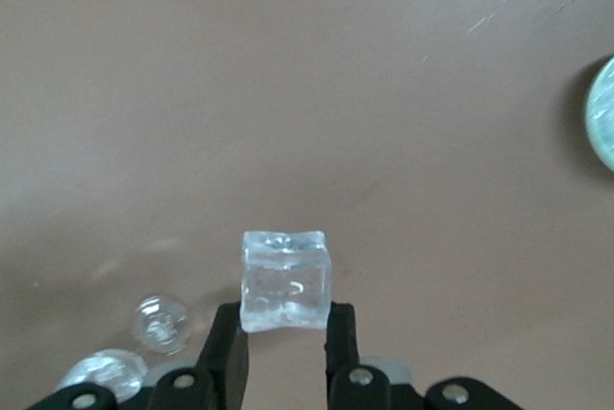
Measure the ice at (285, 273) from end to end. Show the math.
Actual span ≈ 2.8 cm
Edges: (285, 233), (285, 326)
Span in pixels = 326 − 233 = 93 px
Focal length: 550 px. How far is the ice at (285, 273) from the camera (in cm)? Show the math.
Depth = focal length × actual span ÷ span in pixels = 550 × 2.8 ÷ 93 = 16.6 cm
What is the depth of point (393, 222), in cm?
58.4
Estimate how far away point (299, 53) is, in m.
0.572
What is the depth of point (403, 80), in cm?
56.6
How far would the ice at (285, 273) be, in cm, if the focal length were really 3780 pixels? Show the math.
Depth = focal length × actual span ÷ span in pixels = 3780 × 2.8 ÷ 93 = 113.8 cm
